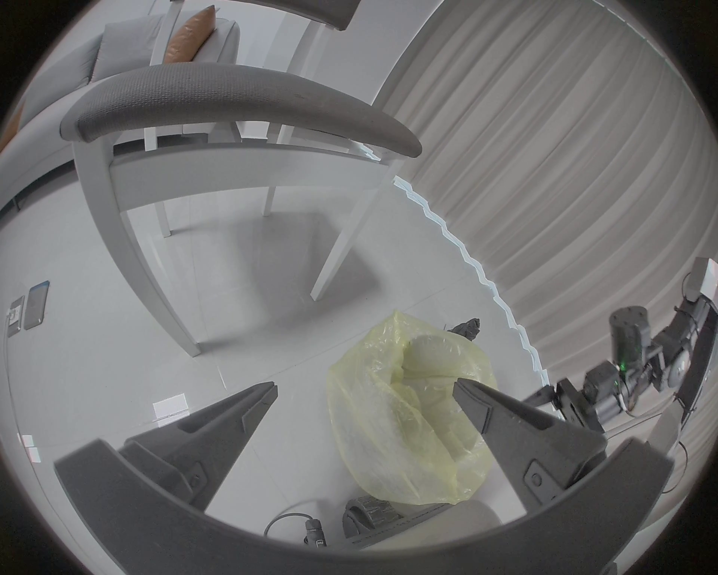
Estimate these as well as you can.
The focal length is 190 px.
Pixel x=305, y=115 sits 11.1 cm from the camera.
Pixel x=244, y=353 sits 37.7 cm from the camera.
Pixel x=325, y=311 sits 53.5 cm from the camera.
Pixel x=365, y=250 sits 76.9 cm from the camera.
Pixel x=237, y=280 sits 45.8 cm from the camera.
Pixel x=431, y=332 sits 31.8 cm from the camera.
